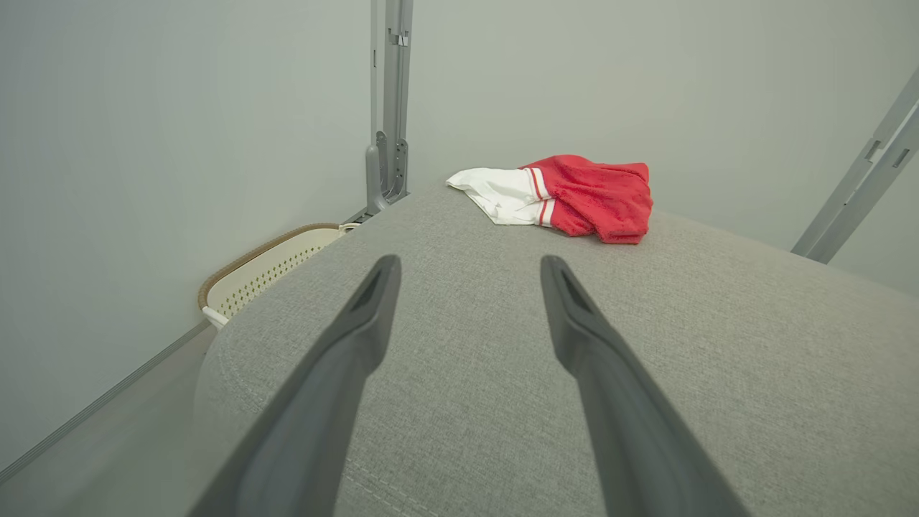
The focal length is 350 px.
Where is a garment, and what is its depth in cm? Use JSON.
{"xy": [572, 194], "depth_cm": 39.7}
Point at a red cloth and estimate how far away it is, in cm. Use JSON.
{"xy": [601, 192], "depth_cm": 38.8}
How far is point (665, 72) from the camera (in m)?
0.669
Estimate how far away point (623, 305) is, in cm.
29.9
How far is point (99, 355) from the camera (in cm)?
44.2
